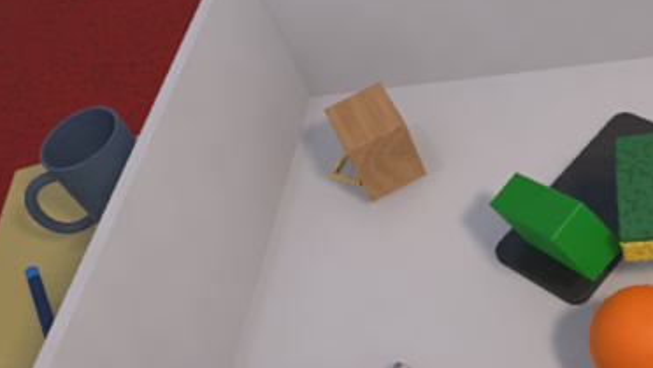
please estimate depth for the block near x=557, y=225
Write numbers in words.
forty-eight centimetres

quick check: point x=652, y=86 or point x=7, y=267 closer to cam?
point x=652, y=86

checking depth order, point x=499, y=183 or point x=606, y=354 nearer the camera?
point x=606, y=354

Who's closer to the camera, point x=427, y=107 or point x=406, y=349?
point x=406, y=349

